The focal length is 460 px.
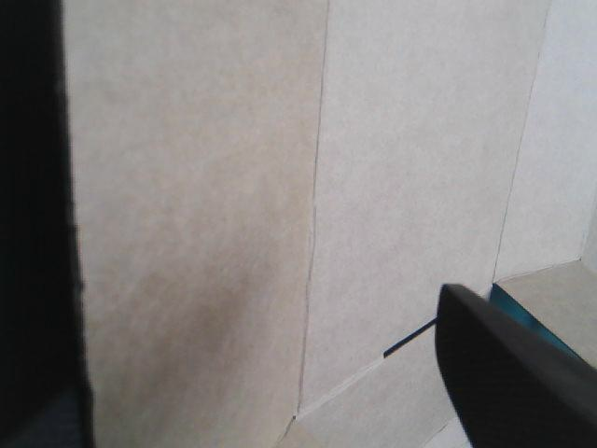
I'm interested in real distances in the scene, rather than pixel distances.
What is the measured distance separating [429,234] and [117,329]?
16.3cm

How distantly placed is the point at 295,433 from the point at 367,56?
0.149m

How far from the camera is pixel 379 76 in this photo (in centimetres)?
16.3

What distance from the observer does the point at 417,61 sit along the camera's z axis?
17.5 centimetres

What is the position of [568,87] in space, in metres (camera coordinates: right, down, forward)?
(0.163, -0.068, 0.277)

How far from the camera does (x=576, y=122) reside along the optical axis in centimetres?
30.5

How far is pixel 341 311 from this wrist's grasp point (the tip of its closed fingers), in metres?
0.075

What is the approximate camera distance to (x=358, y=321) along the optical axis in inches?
7.98

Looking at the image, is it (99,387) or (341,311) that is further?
(341,311)

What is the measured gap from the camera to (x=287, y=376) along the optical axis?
0.175 metres

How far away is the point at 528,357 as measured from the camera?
82mm

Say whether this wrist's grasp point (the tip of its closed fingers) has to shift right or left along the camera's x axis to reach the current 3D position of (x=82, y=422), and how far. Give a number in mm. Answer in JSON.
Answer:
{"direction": "left", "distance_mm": 38}

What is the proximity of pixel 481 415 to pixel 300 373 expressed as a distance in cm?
9.8

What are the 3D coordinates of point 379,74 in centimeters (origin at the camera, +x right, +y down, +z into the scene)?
(3.0, -4.5, 16.3)

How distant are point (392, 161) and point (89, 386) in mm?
135

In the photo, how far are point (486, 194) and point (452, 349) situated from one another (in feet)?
0.526

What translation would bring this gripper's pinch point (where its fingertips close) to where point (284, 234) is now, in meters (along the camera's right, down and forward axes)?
(-0.005, -0.021, 0.027)

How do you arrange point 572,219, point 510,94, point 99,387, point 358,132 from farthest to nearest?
point 572,219
point 510,94
point 358,132
point 99,387

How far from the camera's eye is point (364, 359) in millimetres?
216

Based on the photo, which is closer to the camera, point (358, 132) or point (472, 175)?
point (358, 132)

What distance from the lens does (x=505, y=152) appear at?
24.8cm

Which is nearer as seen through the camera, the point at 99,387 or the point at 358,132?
the point at 99,387

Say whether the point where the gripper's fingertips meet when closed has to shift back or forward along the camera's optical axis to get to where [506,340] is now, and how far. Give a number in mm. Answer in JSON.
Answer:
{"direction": "back", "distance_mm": 32}

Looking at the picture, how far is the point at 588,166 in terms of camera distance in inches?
13.78

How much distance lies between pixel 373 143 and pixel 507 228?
154mm

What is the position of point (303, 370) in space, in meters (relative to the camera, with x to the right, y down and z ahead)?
(0.003, 0.067, 0.185)

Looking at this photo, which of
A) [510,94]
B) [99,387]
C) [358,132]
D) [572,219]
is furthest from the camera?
[572,219]
